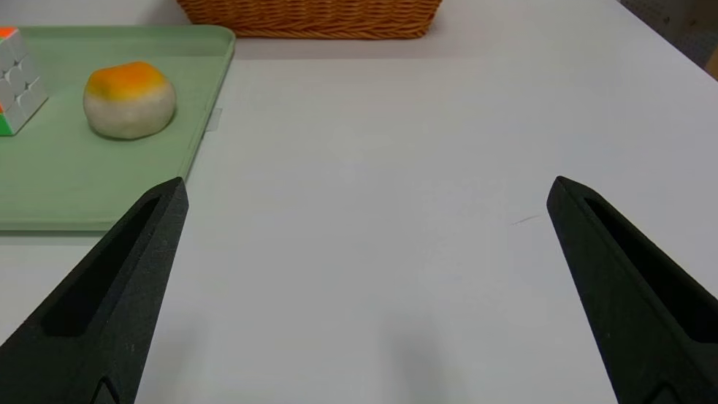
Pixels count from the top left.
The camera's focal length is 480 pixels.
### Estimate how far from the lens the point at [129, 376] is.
8.1 centimeters

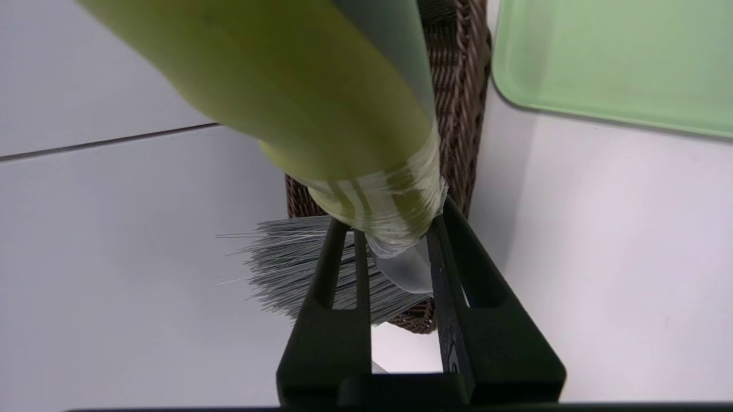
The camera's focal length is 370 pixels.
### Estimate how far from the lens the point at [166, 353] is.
38.0 centimeters

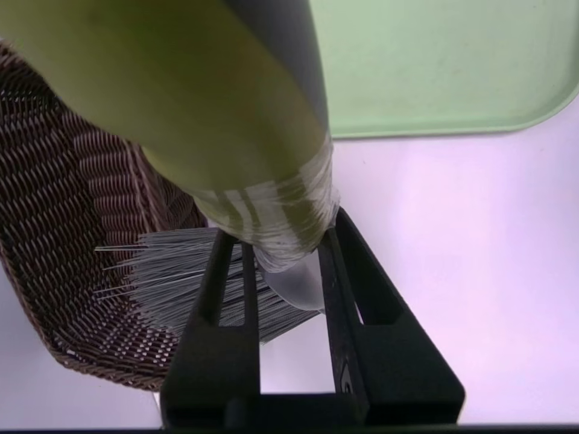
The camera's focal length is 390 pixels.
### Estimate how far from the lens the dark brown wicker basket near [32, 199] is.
34.3 centimeters

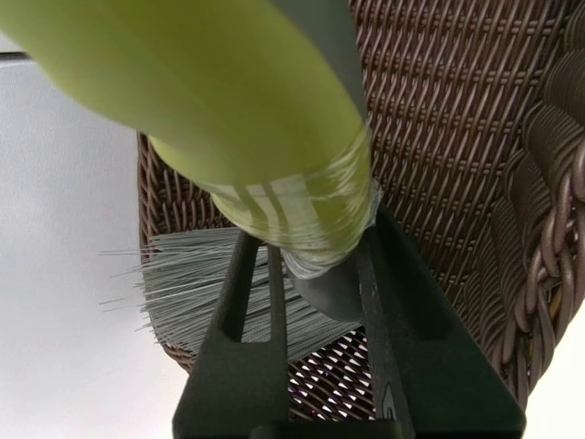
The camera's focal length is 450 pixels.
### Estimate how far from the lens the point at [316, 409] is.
24.5 centimeters

